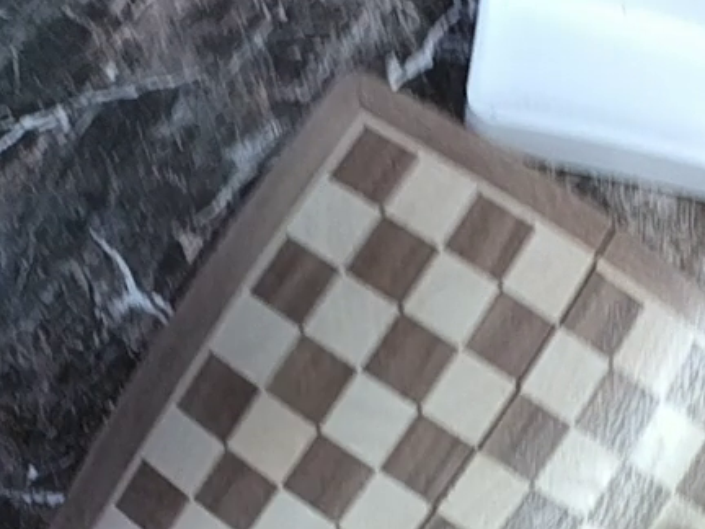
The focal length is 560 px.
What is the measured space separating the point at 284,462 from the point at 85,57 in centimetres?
26.8

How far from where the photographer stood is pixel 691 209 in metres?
0.246

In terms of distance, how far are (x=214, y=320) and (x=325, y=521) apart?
3.92 inches

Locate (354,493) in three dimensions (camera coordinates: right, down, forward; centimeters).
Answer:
(0.1, 9.5, 22.0)

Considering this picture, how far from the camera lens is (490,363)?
0.730ft

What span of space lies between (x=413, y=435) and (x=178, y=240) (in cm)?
15.1

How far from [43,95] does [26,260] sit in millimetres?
106

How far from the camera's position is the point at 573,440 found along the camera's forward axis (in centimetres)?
21.2

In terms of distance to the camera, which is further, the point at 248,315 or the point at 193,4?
the point at 193,4

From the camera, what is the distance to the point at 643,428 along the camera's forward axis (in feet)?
0.685

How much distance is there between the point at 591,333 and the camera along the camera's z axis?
0.219 metres

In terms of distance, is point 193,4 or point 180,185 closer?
point 180,185

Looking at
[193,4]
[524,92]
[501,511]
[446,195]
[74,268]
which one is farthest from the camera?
[193,4]

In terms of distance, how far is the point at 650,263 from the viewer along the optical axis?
8.68 inches

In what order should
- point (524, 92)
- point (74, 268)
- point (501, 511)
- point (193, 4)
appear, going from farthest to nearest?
point (193, 4) > point (74, 268) > point (524, 92) > point (501, 511)

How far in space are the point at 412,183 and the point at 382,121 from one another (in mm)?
33

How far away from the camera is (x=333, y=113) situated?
0.826 feet

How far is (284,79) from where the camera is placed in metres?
0.286

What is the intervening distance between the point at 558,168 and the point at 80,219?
0.254m

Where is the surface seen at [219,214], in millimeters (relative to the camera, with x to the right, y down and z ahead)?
(-67, -25, 277)

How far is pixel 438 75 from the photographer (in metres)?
0.275

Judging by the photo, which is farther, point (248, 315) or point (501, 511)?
point (248, 315)

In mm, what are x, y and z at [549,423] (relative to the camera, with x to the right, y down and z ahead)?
(81, 65, 215)
